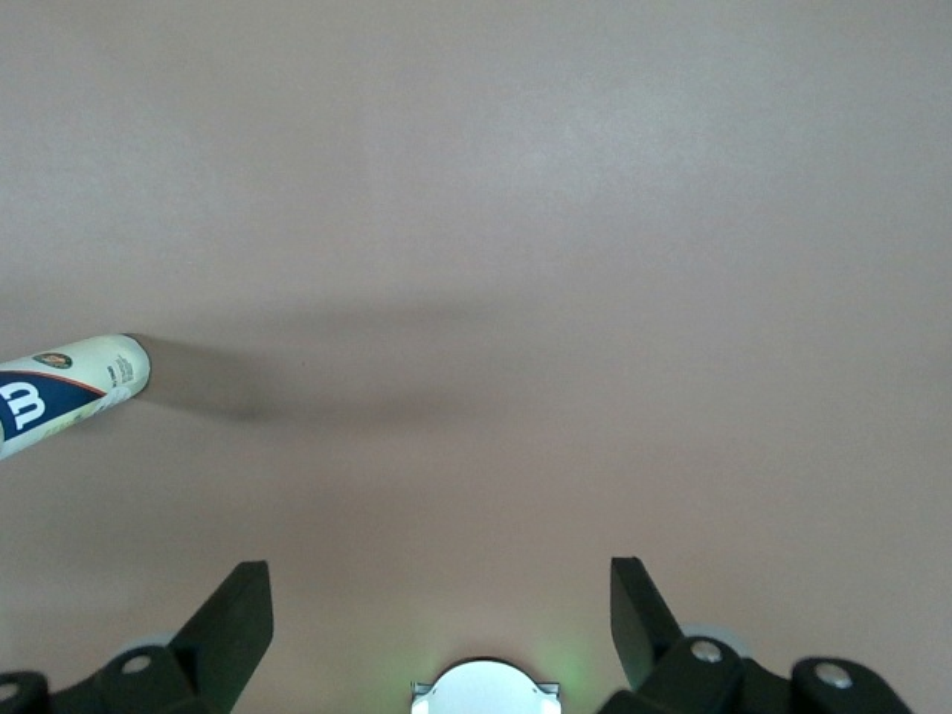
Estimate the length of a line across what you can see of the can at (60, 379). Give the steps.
Physical size ≈ 7.0 cm
Edges: (47, 351), (80, 420)
Size in the image = √((80 − 47)² + (420 − 351)²) = 76 px
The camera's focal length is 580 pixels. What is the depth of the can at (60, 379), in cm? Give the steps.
Distance from the camera = focal length × physical size / size in the image = 580 × 7.0 / 76 = 53.4 cm
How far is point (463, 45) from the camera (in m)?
0.545
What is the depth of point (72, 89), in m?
0.569
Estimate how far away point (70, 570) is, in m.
0.709
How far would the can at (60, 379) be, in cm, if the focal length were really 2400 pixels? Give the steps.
Distance from the camera = focal length × physical size / size in the image = 2400 × 7.0 / 76 = 221.1 cm
